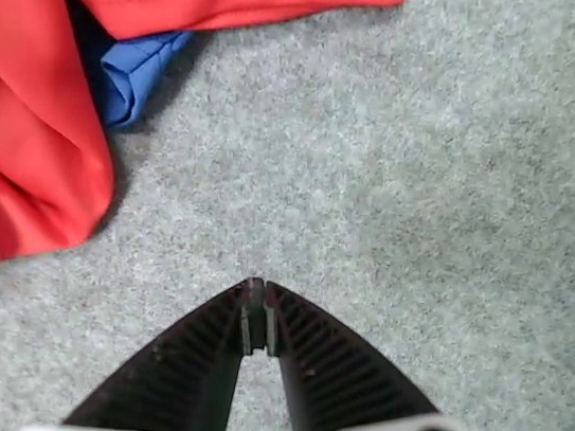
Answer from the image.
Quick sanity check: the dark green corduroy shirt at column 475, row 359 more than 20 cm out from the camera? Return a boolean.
can't see any dark green corduroy shirt

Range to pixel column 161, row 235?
approximately 18.7 cm

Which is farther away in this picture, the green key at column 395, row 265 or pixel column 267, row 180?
not in frame

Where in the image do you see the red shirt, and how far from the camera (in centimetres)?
column 29, row 129, 15.5 cm

